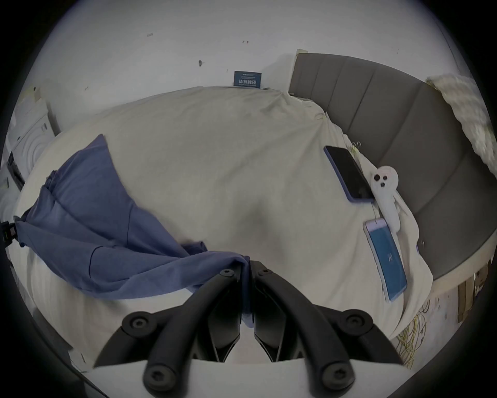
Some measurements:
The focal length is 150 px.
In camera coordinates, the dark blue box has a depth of 75.1 cm.
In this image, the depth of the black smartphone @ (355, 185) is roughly 25.1 cm.
